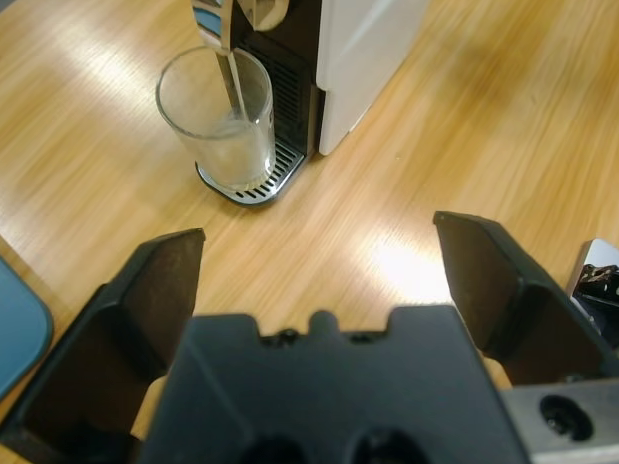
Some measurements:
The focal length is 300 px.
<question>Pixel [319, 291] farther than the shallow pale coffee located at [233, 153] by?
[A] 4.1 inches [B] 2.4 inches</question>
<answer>B</answer>
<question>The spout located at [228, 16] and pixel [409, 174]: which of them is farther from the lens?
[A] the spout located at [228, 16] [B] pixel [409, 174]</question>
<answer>B</answer>
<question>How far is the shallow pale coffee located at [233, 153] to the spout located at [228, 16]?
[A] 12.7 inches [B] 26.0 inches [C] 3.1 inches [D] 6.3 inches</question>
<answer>C</answer>
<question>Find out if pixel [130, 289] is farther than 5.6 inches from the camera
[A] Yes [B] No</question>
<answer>B</answer>
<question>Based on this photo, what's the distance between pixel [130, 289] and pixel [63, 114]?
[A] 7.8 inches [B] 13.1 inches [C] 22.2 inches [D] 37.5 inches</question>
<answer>B</answer>
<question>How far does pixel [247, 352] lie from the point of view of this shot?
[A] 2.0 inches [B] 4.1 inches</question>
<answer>A</answer>
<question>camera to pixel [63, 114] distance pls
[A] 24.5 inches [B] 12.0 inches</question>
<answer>B</answer>
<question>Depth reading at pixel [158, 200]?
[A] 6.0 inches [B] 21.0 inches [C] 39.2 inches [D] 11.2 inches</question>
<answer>D</answer>
